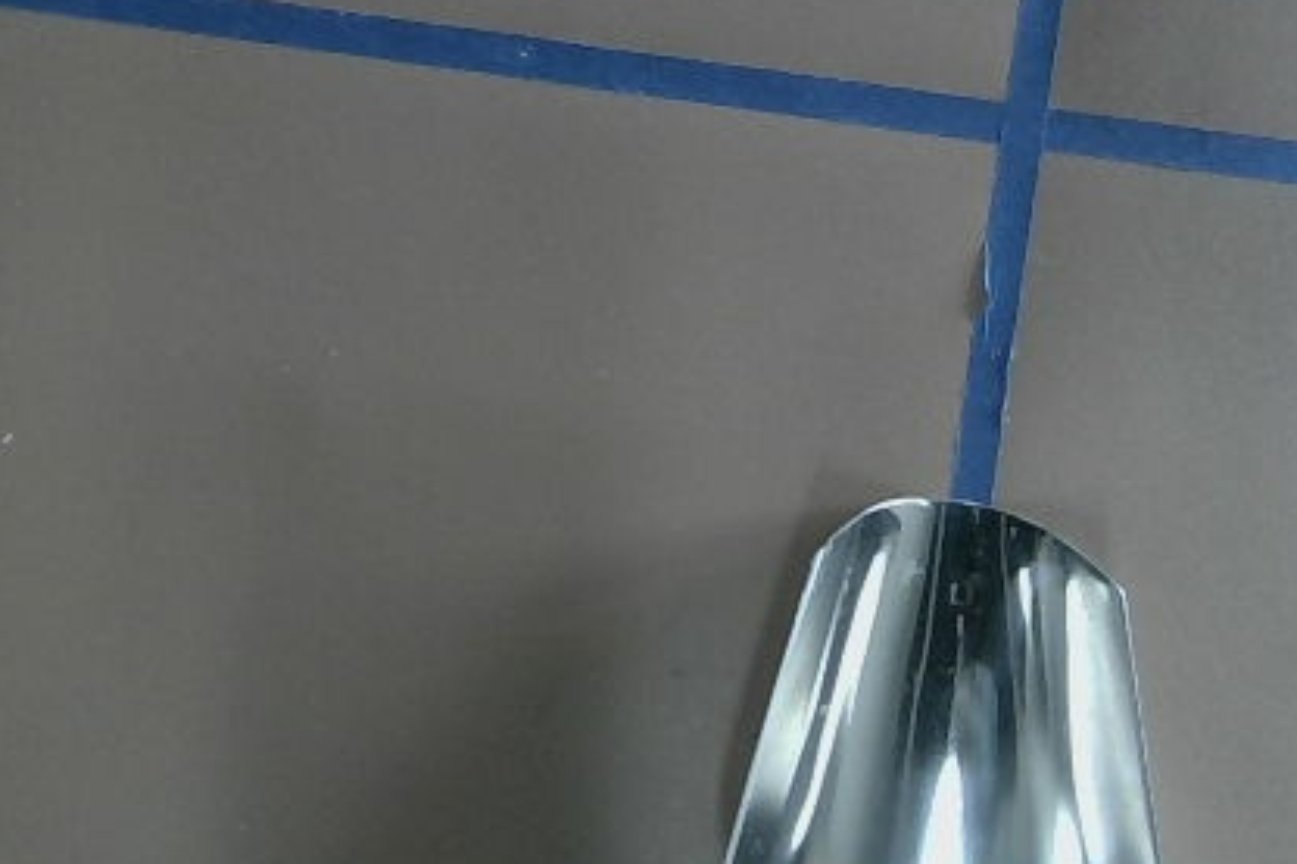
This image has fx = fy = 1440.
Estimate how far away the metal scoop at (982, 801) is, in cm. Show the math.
Real span ≈ 9.0 cm
Endpoints: (743, 801), (1148, 801)
Apparent span = 1148 − 743 = 405 px
Distance from the camera = focal length × real span ÷ apparent span = 1440 × 9.0 ÷ 405 = 32.0 cm
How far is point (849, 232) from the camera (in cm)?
33.7
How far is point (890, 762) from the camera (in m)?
0.313
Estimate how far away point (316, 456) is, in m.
0.336
